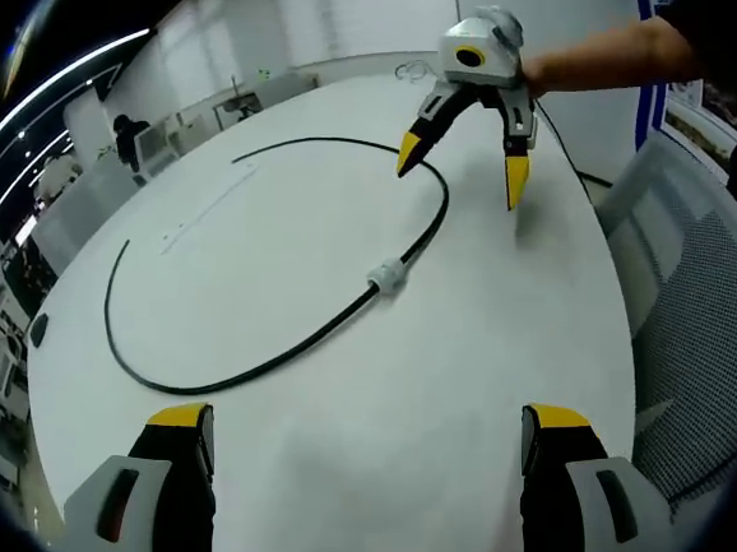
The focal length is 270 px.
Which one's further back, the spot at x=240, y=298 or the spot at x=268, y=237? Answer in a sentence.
Looking at the spot at x=240, y=298 and the spot at x=268, y=237, the one further back is the spot at x=268, y=237.

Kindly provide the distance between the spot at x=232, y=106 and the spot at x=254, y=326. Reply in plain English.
Straight-line distance, the spot at x=232, y=106 to the spot at x=254, y=326: 328.6 cm.

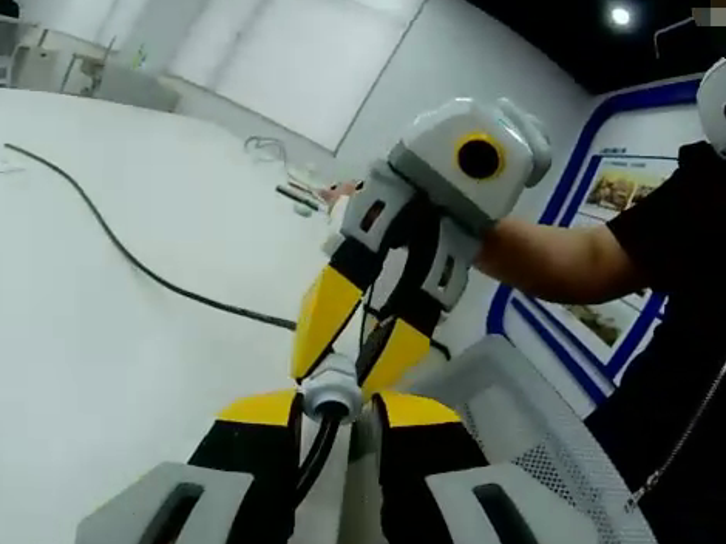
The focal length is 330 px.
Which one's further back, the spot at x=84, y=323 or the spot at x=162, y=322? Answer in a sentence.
Looking at the spot at x=84, y=323 and the spot at x=162, y=322, the one further back is the spot at x=162, y=322.

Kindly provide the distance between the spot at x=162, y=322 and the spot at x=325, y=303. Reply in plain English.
Straight-line distance, the spot at x=162, y=322 to the spot at x=325, y=303: 22.3 cm.

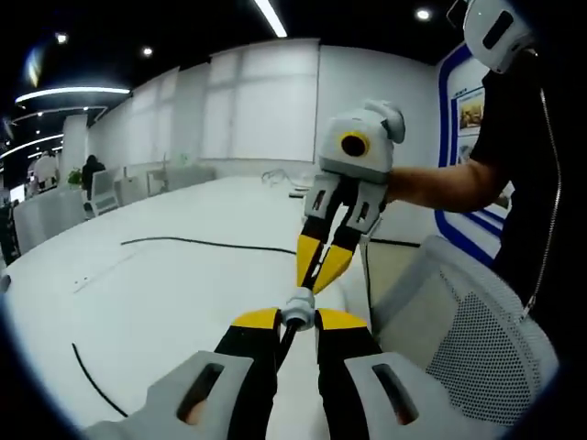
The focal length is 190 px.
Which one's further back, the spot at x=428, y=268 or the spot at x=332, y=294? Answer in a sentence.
Looking at the spot at x=428, y=268 and the spot at x=332, y=294, the one further back is the spot at x=332, y=294.

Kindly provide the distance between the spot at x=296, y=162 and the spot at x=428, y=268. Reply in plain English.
Straight-line distance, the spot at x=296, y=162 to the spot at x=428, y=268: 239.9 cm.

